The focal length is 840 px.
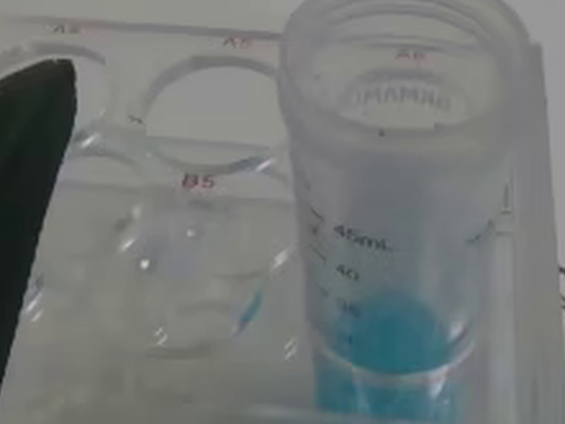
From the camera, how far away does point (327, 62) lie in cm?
10.1

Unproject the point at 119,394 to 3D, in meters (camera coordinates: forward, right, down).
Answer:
(0.201, -0.038, 0.042)

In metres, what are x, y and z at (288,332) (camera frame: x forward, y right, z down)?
(0.204, 0.002, 0.029)

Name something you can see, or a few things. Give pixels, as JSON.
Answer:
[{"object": "rack", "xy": [86, 235]}]

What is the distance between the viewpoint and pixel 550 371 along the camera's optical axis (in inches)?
8.04

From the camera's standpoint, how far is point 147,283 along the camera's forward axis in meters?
0.21

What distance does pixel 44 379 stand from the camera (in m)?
0.20

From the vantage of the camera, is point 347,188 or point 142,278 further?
point 142,278

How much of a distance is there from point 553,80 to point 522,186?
0.04 meters

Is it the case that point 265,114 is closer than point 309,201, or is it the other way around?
point 309,201

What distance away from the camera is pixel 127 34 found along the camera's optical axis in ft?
0.88

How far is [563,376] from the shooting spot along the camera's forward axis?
20.3cm

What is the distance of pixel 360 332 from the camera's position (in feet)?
0.40

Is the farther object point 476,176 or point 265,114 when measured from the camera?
point 265,114

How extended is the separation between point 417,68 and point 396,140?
0.01m

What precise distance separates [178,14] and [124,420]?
146 mm

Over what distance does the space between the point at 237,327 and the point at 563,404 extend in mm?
79

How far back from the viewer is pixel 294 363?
20.1 centimetres
